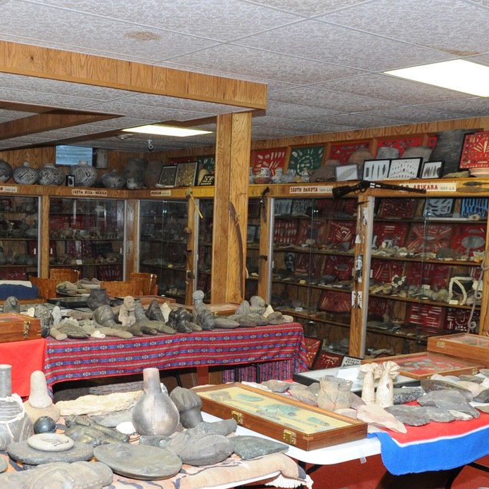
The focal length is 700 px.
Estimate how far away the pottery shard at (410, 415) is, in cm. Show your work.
Opposite edges: (388, 412), (429, 418)
Physical span ≈ 17.1 cm
Span in the image = √((429 - 388)² + (418 - 412)²) = 41 px
Distance from the camera = focal length · physical span / span in the image = 700 · 17.1 / 41 = 292.0 cm
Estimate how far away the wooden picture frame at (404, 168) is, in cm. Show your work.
Opposite edges: (388, 169), (421, 168)
Physical span ≈ 31.9 cm
Span in the image = √((421 - 388)² + (169 - 168)²) = 33 px
Distance from the camera = focal length · physical span / span in the image = 700 · 31.9 / 33 = 676.7 cm
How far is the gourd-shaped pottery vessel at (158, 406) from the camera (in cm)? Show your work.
Opposite edges: (155, 368), (155, 436)
Physical span ≈ 24.4 cm
Span in the image = 436 - 368 = 68 px
Distance from the camera = focal length · physical span / span in the image = 700 · 24.4 / 68 = 251.2 cm
